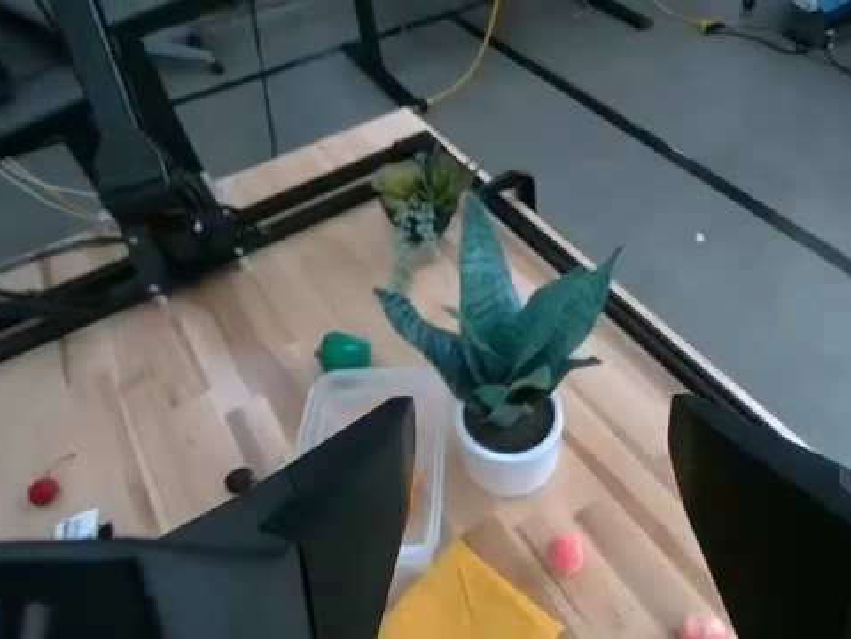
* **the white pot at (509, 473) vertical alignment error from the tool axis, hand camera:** 238 millimeters down
